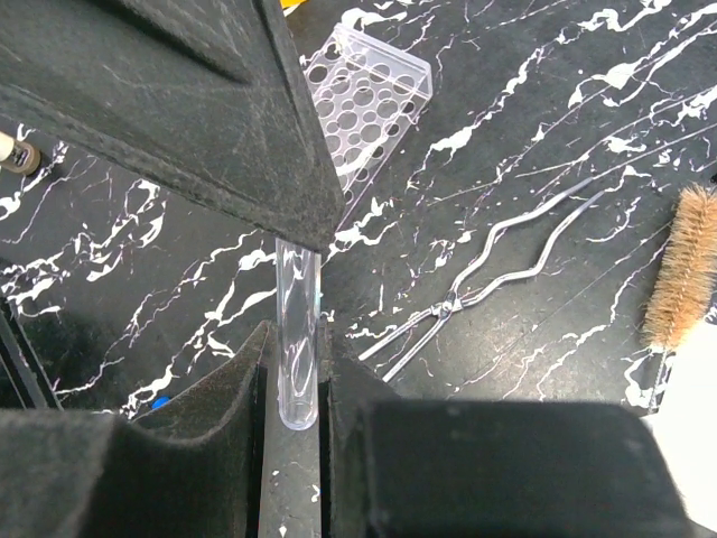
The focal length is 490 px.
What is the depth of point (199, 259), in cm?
36.0
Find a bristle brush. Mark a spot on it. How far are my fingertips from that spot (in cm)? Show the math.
Where the fingertips would meet: at (297, 331), depth ~ 14.9 cm
Bristle brush: at (704, 223), depth ~ 26.0 cm
Forward = object depth - fingertip depth = 26.0 - 14.9 = 11.1 cm
Right of the fingertips ~ 21.4 cm
Down from the fingertips ~ -4.5 cm
Total distance = sqrt(forward**2 + right**2 + down**2) = sqrt(11.1**2 + 21.4**2 + (-4.5)**2) = 24.5 cm
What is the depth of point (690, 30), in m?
0.304
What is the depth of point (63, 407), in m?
0.364
